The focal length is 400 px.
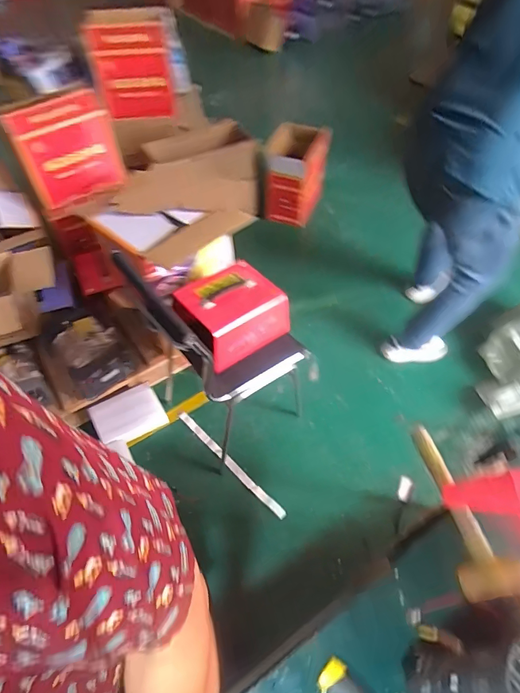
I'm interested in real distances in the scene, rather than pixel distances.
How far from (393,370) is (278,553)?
0.95 metres

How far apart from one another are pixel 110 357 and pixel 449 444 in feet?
4.58

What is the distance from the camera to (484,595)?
22.77 inches

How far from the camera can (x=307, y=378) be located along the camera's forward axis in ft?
5.85

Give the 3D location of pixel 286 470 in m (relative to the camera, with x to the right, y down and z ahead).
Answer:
(0.109, 0.520, 1.605)

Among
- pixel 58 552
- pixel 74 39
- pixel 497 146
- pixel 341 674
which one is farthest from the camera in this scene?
pixel 74 39

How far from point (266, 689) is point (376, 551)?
828mm

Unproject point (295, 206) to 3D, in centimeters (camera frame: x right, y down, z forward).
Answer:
(19.5, -76.7, 240.7)

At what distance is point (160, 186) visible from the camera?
5.142ft

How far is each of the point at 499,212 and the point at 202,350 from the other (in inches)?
35.70

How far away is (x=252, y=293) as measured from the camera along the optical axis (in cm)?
125.1

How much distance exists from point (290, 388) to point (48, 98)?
1315mm

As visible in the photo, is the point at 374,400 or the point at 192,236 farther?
the point at 374,400

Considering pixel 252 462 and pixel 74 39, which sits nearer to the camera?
pixel 252 462

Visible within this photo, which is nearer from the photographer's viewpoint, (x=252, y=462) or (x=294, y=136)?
(x=252, y=462)

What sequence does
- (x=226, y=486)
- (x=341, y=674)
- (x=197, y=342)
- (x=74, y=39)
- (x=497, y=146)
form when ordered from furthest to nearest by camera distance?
(x=74, y=39), (x=226, y=486), (x=497, y=146), (x=197, y=342), (x=341, y=674)

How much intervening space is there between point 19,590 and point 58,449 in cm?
5.5

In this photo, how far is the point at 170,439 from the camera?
5.126ft

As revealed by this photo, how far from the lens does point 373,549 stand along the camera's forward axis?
4.047ft

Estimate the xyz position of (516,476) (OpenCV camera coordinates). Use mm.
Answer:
(352, 181, 539)

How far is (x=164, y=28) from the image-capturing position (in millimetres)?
1879

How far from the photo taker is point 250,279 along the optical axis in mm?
1274

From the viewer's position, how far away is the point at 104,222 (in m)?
1.35
